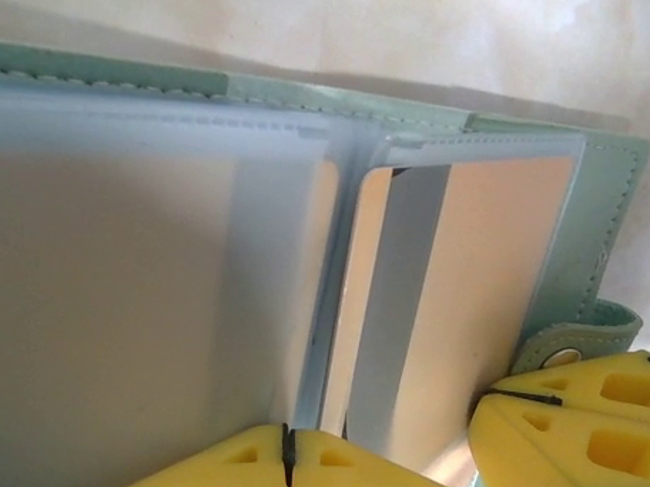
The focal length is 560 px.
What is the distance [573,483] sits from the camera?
98 mm

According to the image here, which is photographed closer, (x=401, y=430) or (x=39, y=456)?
(x=39, y=456)

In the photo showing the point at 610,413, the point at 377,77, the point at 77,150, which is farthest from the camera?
the point at 610,413

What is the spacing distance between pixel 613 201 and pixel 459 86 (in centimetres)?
6.0

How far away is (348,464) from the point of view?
0.257ft

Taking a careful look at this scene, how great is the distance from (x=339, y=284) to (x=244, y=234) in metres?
0.021

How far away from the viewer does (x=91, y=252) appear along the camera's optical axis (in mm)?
65

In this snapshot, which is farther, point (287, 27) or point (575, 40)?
point (575, 40)

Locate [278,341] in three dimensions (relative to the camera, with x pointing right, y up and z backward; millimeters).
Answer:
(-8, -16, -90)

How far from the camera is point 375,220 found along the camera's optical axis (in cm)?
9.2

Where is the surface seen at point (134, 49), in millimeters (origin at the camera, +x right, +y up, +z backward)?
(-24, 24, -68)

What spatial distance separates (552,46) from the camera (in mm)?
111

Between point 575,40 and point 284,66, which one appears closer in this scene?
point 284,66

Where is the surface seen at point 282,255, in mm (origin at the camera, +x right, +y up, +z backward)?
(-6, -2, -85)

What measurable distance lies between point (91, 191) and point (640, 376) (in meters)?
0.115

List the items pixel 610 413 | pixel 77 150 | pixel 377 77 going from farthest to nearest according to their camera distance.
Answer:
1. pixel 610 413
2. pixel 377 77
3. pixel 77 150

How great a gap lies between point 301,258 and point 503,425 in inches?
2.39

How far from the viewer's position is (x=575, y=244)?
133mm

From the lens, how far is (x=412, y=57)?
0.304 feet

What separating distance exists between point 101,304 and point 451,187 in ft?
0.204

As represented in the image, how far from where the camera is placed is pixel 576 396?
0.392 ft

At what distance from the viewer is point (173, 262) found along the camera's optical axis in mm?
73
